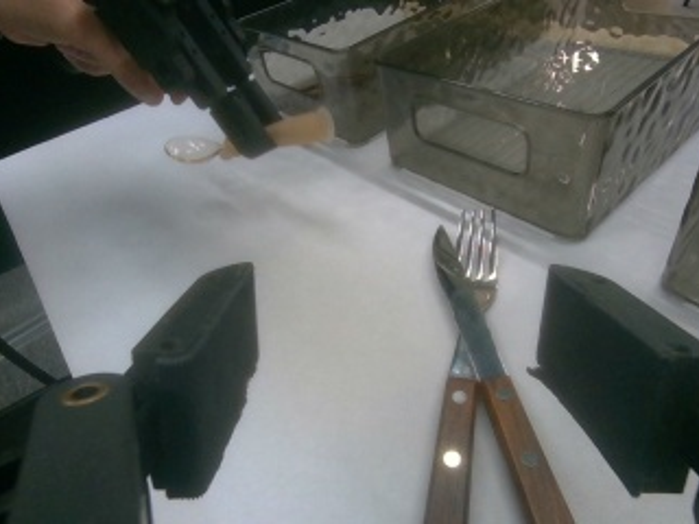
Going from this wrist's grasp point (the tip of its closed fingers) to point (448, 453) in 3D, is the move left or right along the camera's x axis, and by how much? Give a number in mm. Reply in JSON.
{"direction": "right", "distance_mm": 27}

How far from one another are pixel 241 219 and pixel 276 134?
6.9 cm

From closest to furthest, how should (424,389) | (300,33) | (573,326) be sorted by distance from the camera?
(573,326), (424,389), (300,33)

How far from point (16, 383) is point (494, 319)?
124.2 centimetres

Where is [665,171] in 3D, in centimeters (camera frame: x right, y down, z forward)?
(19.6, -5.6, 29.0)

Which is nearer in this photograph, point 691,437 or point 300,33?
point 691,437

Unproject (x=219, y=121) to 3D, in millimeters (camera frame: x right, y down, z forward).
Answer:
(-79, -86, 289)

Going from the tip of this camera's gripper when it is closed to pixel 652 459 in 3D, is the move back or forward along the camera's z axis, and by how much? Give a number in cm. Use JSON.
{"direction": "back", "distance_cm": 4.0}

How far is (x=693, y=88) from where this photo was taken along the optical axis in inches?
10.64

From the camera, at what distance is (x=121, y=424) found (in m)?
0.058

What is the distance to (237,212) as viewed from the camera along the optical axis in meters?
0.339

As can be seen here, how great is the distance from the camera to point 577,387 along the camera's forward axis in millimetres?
89

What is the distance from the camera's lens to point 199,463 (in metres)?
0.069

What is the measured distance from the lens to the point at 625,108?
8.51 inches

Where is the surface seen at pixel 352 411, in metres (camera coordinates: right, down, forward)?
(0.002, 0.066, 0.209)

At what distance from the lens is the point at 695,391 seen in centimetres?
6.8

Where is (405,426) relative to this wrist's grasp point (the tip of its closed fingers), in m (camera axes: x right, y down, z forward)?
(0.013, 0.063, 0.087)

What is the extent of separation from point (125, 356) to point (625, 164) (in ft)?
0.942

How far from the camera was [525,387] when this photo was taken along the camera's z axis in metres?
0.203

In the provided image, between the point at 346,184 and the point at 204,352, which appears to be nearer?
the point at 204,352

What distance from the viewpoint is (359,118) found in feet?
1.194

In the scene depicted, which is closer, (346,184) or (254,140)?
(254,140)

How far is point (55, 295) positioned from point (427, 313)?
0.237m

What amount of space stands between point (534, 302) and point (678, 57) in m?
0.145

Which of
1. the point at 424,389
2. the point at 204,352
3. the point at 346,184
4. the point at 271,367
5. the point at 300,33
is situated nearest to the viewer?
the point at 204,352

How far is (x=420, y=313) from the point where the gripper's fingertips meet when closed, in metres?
0.135

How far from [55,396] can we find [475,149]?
27.2cm
